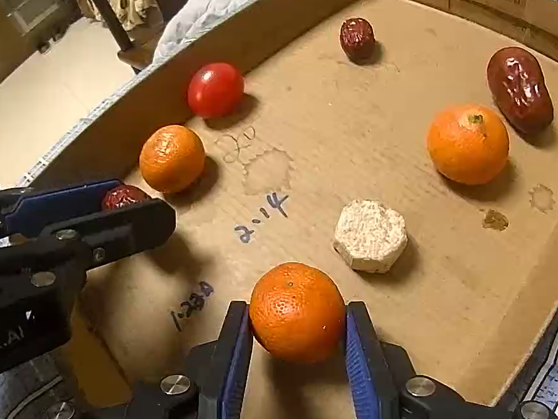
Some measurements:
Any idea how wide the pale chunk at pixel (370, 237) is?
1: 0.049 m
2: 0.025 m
2: 0.025 m
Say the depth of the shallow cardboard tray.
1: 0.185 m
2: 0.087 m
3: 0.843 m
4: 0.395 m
1: 0.185 m
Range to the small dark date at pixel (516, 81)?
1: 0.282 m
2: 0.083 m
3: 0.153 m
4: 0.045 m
3: 0.153 m
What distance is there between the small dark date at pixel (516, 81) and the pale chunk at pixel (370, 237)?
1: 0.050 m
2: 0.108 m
2: 0.108 m
